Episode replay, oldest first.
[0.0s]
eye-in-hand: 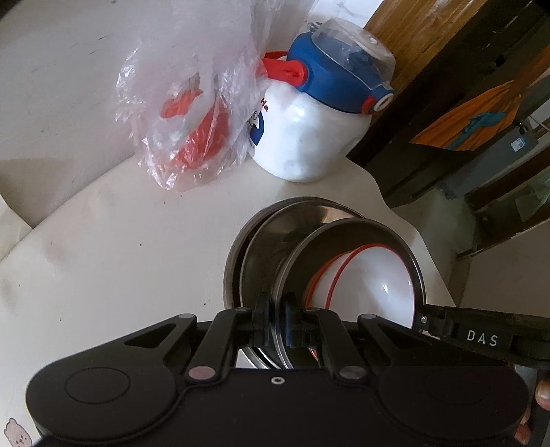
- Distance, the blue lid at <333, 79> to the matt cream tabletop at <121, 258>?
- 207 mm.
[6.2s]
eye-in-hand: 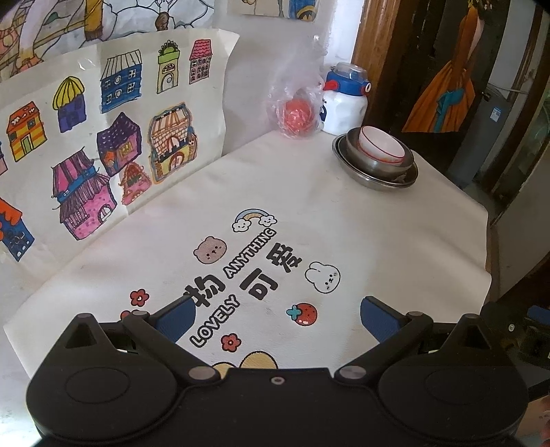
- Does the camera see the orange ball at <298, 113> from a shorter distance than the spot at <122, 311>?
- No.
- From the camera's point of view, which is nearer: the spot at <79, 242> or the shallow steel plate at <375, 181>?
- The spot at <79, 242>.
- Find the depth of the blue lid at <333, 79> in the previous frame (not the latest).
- 152 mm.
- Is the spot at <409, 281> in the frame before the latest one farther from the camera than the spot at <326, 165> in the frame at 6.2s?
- No.
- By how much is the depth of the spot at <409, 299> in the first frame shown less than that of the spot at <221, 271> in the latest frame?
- 106 mm.
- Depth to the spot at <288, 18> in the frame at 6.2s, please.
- 323 mm.
